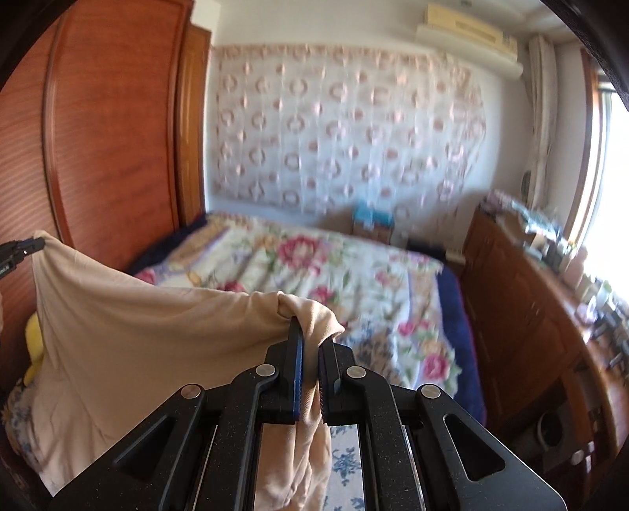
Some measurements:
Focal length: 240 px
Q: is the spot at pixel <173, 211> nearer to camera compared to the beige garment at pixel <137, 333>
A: no
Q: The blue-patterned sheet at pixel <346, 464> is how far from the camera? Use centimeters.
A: Measured from the camera, the blue-patterned sheet at pixel <346, 464> is 24.2 cm away.
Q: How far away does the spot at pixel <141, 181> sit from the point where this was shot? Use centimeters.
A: In this image, the depth of the spot at pixel <141, 181> is roughly 91.6 cm.
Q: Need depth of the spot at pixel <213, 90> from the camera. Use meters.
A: Along the camera's viewing axis, the spot at pixel <213, 90> is 1.662 m out.
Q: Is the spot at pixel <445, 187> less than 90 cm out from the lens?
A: no
